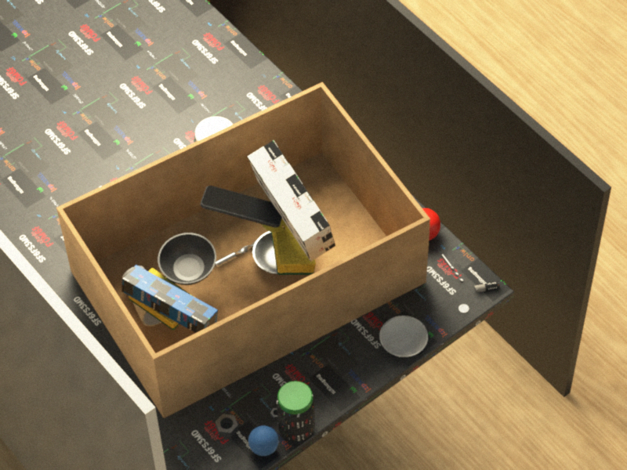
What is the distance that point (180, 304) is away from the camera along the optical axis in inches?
135.21

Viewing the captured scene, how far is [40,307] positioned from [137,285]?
1.291 ft

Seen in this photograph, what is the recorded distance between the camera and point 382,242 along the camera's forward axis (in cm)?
340.8

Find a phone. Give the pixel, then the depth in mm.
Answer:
(241, 206), 3526 mm

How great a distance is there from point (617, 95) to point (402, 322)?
1439 millimetres

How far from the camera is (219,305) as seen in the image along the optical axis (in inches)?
141.39

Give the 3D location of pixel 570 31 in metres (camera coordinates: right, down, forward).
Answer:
(0.694, -0.550, 4.856)

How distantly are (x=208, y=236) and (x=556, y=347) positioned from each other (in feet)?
2.969

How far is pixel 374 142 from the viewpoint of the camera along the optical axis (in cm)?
428.7

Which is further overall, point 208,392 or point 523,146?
point 523,146

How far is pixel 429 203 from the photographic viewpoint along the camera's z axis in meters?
4.224

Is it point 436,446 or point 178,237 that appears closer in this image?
point 178,237

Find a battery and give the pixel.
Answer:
[487, 287]

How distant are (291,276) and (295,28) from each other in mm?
884

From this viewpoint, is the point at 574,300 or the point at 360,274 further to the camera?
the point at 574,300

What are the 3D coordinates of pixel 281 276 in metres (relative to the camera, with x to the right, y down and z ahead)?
(-0.064, 0.085, 3.628)

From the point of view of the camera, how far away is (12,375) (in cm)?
363.6

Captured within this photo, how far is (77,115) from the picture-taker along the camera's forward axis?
3881 millimetres

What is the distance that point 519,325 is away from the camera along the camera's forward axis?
4189mm
